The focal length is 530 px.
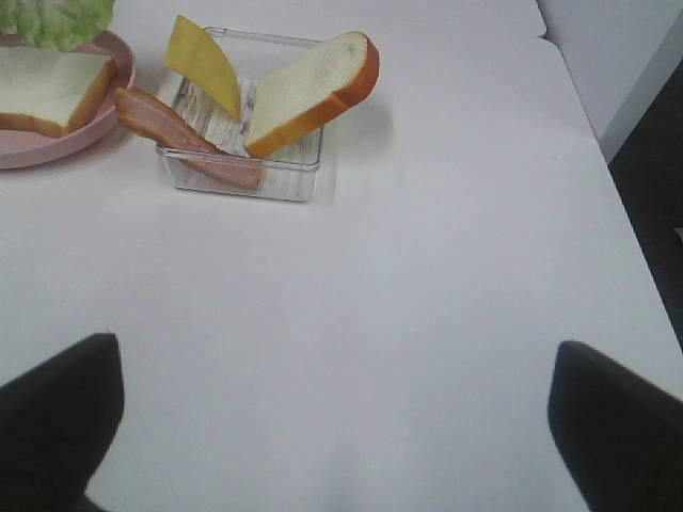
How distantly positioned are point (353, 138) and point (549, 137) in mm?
199

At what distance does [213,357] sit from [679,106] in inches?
20.98

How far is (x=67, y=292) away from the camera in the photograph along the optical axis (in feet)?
1.268

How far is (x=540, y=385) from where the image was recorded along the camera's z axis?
1.212 feet

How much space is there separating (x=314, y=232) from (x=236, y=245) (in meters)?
0.064

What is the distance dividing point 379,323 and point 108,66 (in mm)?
361

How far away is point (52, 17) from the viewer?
17.01 inches

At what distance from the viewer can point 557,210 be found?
0.477 metres

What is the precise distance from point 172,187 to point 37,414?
39.1cm

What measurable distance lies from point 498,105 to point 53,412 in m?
0.552

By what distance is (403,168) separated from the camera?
498mm

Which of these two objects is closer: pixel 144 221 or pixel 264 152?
pixel 144 221

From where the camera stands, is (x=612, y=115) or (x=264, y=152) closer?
(x=264, y=152)

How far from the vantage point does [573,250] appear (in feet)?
1.476

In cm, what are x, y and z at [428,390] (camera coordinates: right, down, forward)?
(5.9, 10.4, 36.1)

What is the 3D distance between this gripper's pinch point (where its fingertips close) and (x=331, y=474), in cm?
23.1

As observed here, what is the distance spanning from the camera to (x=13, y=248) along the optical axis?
406 millimetres

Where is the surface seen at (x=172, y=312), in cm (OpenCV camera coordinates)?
(-12.1, 5.4, 38.3)

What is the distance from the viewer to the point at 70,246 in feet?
1.350

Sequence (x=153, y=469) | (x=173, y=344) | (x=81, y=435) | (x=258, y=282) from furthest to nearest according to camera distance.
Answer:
(x=258, y=282), (x=173, y=344), (x=153, y=469), (x=81, y=435)

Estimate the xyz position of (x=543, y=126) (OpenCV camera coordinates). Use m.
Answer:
(0.208, -0.114, 0.552)

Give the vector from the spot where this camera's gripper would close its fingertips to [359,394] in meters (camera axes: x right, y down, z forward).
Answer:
(0.012, 0.073, 0.235)

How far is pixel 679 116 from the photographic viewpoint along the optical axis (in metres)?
0.577

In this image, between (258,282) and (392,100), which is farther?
(392,100)

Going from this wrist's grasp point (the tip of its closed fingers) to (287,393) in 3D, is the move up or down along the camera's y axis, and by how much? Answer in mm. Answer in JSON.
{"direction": "down", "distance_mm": 72}

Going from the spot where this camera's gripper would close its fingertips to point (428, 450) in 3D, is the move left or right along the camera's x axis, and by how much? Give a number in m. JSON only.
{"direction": "right", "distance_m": 0.054}

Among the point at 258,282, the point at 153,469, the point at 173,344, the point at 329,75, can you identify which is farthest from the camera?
the point at 329,75
